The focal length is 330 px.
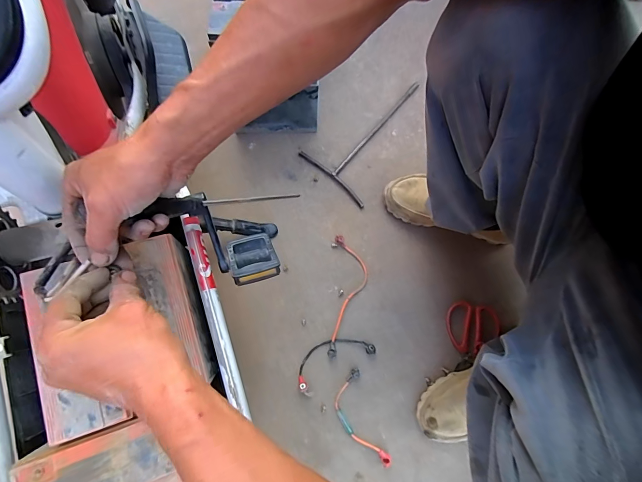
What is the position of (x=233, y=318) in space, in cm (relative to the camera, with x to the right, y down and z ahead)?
(-16.5, 14.7, 61.6)

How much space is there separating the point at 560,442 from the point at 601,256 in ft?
0.700

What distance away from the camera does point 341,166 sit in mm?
694

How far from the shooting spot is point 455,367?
627 mm

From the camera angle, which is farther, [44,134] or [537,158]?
[44,134]

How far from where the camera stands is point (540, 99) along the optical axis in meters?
0.251

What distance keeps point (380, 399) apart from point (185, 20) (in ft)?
3.089

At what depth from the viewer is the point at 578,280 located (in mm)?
344

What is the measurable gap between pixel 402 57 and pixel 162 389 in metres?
0.780

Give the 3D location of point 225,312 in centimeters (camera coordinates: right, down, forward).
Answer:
(-18.0, 13.4, 61.3)

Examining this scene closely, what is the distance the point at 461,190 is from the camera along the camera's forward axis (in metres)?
0.453

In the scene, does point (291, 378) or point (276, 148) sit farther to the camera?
point (276, 148)

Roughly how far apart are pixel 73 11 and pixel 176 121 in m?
0.381

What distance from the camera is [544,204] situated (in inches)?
13.33

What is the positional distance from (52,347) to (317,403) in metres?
0.482

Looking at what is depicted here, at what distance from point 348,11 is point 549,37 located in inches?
5.69

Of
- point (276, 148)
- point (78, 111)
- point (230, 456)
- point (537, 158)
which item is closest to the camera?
point (230, 456)

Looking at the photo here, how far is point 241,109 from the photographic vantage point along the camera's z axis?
0.945 ft

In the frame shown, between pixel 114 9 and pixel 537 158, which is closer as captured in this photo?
pixel 537 158

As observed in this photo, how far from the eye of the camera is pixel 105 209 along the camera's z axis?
0.267 m

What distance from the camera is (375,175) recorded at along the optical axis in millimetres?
696

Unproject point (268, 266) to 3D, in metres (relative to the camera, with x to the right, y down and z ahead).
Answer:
(-0.066, 0.032, 0.413)

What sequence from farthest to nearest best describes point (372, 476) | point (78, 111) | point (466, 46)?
point (372, 476)
point (78, 111)
point (466, 46)
